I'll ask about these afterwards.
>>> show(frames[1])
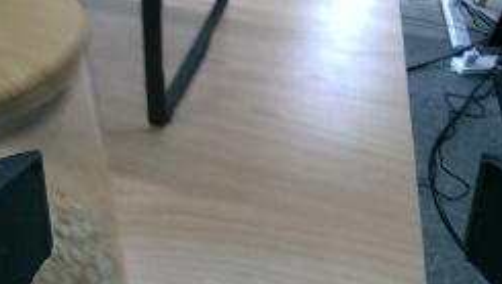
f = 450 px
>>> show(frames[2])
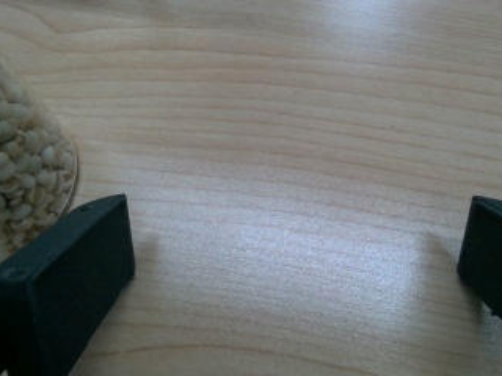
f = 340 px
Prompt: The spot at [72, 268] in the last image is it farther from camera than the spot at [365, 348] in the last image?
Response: Nope

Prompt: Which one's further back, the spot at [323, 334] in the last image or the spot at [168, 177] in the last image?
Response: The spot at [168, 177] in the last image

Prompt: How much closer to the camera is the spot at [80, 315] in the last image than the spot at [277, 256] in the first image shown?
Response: 18.6 cm

